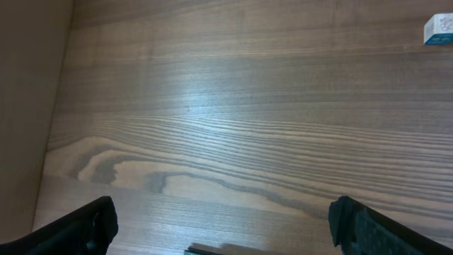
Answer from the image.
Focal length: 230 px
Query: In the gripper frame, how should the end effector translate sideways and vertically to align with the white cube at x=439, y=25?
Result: Right: 30.1 cm and up: 6.1 cm
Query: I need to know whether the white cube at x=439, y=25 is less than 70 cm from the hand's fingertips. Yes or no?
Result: Yes
